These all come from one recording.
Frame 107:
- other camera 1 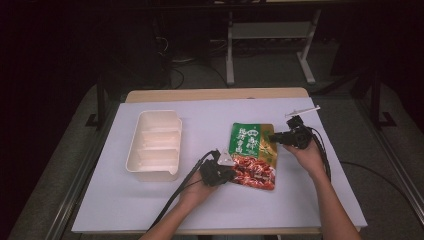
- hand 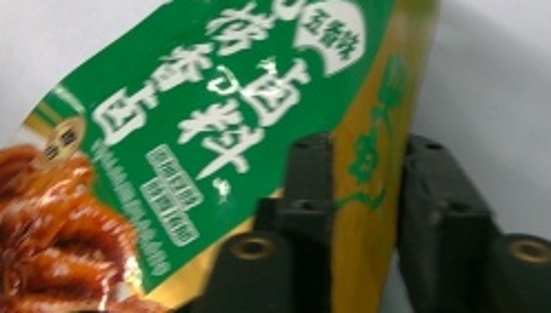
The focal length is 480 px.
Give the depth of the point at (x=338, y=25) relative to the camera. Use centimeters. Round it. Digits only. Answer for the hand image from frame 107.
17
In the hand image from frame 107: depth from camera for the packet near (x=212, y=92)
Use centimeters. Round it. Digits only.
18
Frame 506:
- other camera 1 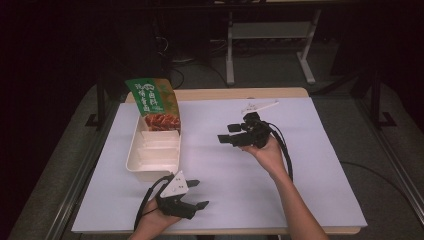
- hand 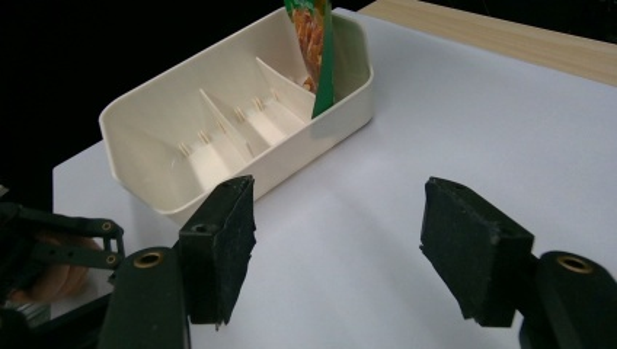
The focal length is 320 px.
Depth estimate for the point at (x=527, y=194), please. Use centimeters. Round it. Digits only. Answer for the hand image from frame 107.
14
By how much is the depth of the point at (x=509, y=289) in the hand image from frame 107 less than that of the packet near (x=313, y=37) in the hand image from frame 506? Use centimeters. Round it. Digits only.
22
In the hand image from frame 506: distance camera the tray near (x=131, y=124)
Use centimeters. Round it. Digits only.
32
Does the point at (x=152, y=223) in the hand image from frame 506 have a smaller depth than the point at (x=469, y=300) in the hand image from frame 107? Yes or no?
no
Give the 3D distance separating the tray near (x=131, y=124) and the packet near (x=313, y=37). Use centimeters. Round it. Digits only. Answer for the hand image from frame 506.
20
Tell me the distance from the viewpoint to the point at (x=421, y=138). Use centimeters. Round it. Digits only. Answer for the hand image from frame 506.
29
